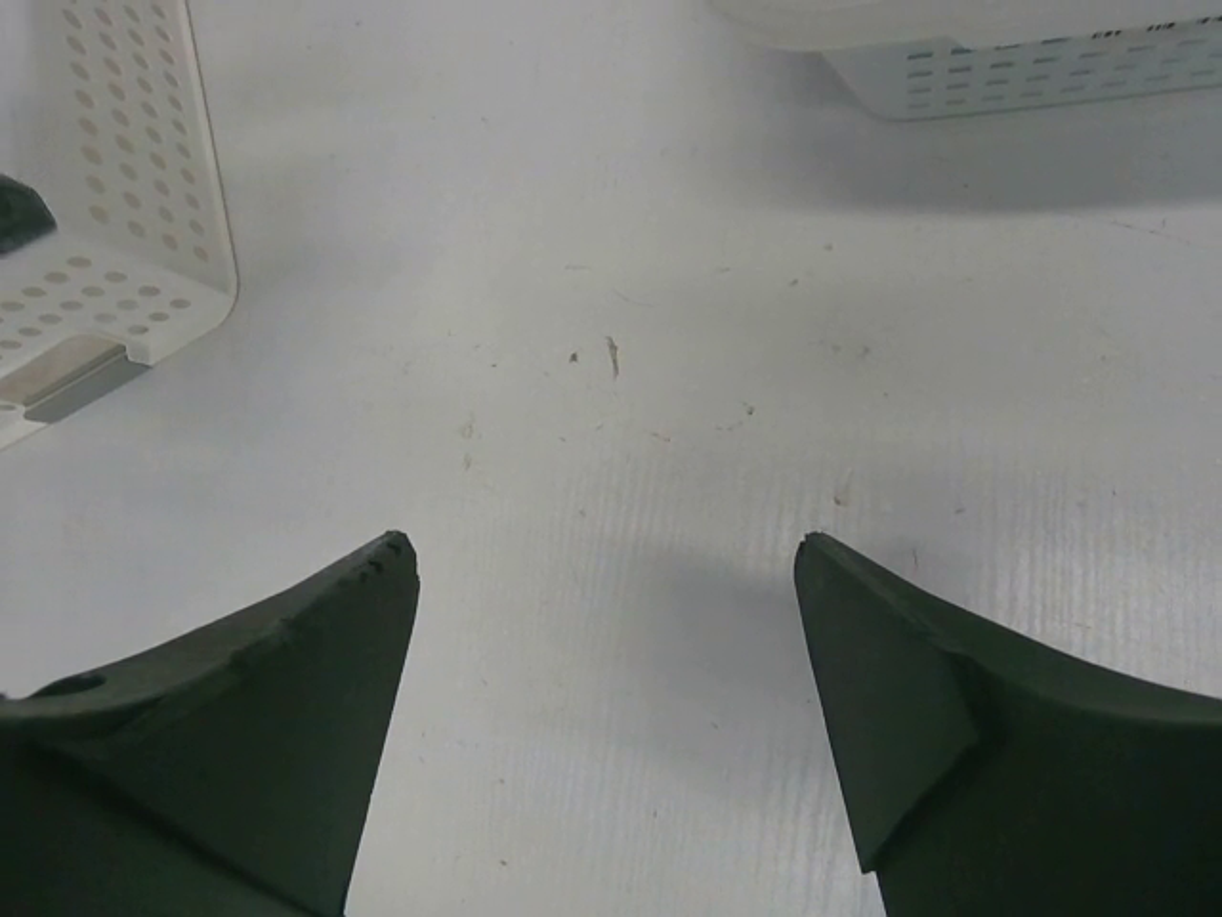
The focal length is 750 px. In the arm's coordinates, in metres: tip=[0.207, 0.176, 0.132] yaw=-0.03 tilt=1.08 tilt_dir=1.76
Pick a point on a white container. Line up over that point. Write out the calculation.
White container: at (134, 276)
Going straight down, the gripper lands at: (734, 565)
Offset right in the image: about -0.248 m
Offset up in the image: about 0.123 m
Image right, in the arm's axes = (cos(yaw), sin(yaw)) = (cos(-0.03), sin(-0.03)) = (1.000, -0.030)
Image up, in the arm's axes = (-sin(yaw), cos(yaw)) = (0.030, 1.000)
Move = offset right * image right + offset up * image up = -0.248 * (1.000, -0.030) + 0.123 * (0.030, 1.000) = (-0.244, 0.130) m
New position = tip + move = (0.207, 0.176) + (-0.244, 0.130) = (-0.037, 0.306) m
Distance to move = sqrt((-0.244)^2 + 0.130^2) = 0.276 m
Lined up before the move (within 0.02 m)? 0.276 >= 0.02, so no
